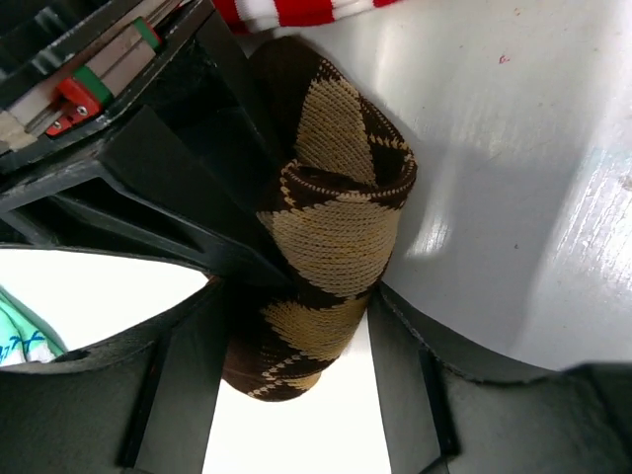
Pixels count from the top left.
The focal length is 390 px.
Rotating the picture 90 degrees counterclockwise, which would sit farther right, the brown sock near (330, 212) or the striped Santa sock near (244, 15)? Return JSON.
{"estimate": "the brown sock"}
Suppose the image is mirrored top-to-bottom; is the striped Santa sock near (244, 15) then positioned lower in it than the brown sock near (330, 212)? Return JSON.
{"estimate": "yes"}
